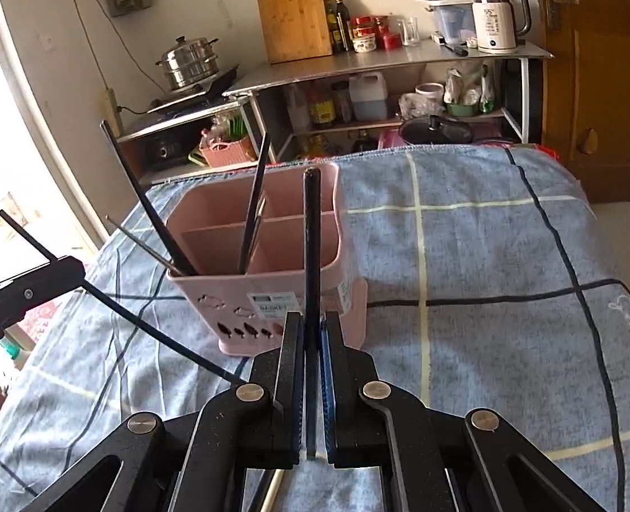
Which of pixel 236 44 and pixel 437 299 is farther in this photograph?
pixel 236 44

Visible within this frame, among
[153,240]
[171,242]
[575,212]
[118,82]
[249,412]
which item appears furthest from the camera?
[118,82]

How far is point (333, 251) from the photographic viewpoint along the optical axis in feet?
0.901

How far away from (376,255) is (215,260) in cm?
17.6

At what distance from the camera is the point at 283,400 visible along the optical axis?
0.079 metres

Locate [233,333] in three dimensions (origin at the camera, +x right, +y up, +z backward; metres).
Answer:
(-0.076, -0.073, -0.314)

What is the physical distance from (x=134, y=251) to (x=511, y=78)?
4.873 ft

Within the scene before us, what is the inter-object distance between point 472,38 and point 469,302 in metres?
1.136

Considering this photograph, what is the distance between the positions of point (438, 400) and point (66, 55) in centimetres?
170.5

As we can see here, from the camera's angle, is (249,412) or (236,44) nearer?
(249,412)

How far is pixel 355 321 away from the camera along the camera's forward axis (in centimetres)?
29.7

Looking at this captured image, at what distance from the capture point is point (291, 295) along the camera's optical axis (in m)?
0.259

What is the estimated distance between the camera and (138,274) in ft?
1.527

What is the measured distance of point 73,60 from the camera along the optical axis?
41.98 inches

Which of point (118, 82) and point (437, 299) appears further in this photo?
point (118, 82)

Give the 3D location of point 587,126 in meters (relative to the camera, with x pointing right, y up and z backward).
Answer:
(1.136, 0.510, -1.033)

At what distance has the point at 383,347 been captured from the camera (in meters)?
0.296

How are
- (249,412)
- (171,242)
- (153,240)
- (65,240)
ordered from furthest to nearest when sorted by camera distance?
(65,240) → (153,240) → (171,242) → (249,412)

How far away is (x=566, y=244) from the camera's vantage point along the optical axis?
0.311m

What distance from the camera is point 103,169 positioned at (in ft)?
4.418

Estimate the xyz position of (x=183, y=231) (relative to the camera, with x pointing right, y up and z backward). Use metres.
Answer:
(-0.118, 0.021, -0.297)

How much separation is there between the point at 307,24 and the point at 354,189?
3.931 ft

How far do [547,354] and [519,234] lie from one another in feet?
0.509
